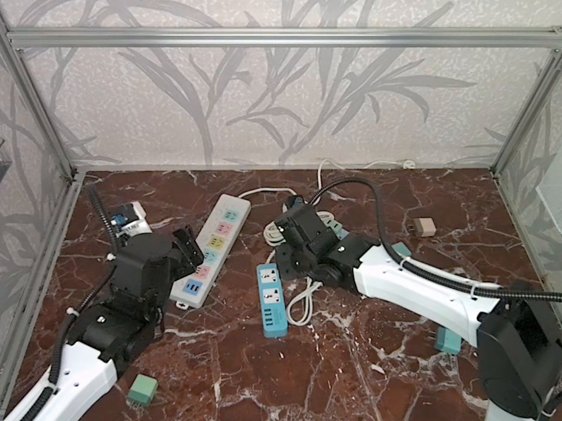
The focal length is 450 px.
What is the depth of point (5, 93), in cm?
100.6
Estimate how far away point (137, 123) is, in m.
1.177
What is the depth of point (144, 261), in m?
0.553
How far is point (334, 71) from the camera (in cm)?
107.0
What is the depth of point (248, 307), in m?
0.984
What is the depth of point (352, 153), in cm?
126.2
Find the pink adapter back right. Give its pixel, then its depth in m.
(425, 227), 1.091 m
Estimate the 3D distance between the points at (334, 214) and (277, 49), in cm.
41.8
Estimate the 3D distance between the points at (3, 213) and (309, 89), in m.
0.758
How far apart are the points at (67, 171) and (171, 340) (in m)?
0.612
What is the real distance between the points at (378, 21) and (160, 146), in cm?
64.1
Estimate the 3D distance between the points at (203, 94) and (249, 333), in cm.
57.9
